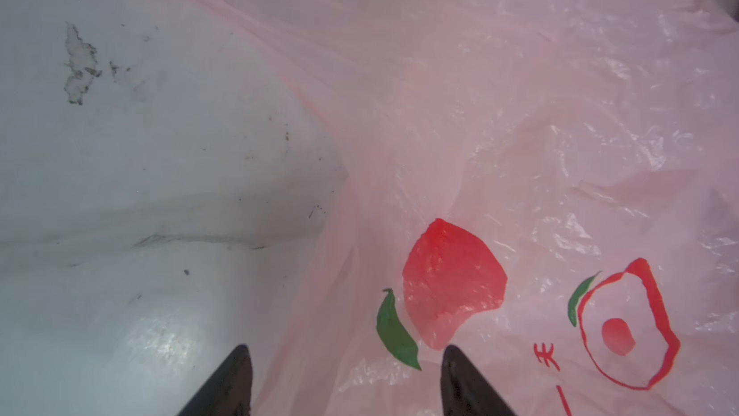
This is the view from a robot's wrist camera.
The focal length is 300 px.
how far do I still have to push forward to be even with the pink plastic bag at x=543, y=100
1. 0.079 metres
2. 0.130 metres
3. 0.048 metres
1. 0.079 metres
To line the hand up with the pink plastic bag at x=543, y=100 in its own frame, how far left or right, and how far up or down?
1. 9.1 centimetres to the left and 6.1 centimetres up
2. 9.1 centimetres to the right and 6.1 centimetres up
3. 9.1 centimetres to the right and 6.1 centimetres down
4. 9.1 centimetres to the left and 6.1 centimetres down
2. 9.1 centimetres to the right and 6.1 centimetres up
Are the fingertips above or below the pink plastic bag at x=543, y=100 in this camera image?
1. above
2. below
2. below
